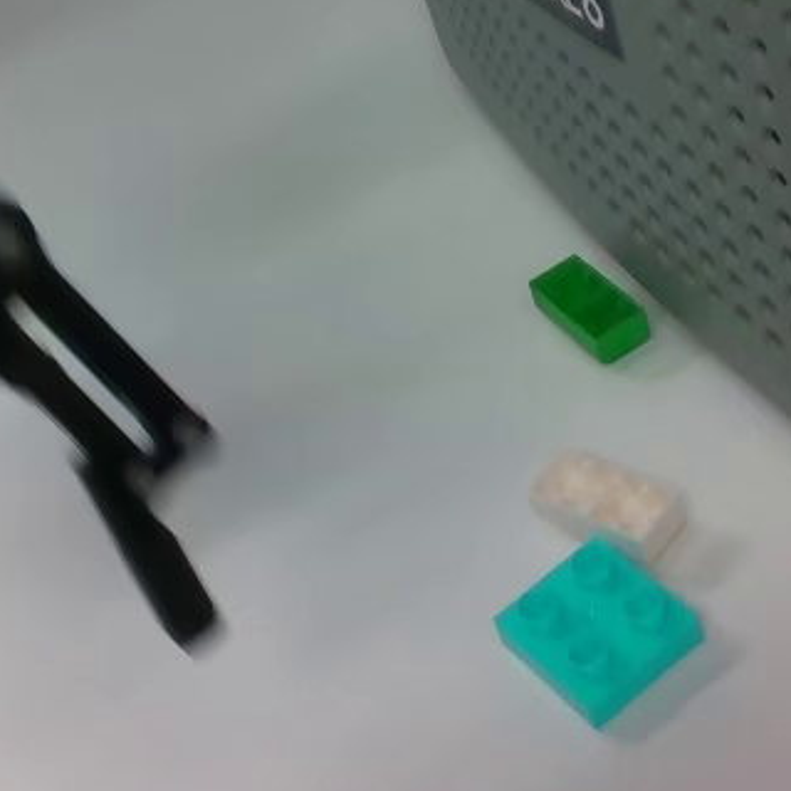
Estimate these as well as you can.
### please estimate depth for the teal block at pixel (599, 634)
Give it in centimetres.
Depth: 31.8 centimetres.

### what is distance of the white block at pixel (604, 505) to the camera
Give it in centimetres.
Looks like 34.5 centimetres.

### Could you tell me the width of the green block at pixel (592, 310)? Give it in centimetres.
Close to 1.8 centimetres.

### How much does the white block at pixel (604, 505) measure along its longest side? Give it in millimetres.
around 34 millimetres

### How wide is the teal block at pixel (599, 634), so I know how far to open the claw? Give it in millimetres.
32 millimetres wide.

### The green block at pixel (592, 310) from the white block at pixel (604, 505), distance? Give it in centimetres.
Roughly 6.1 centimetres.

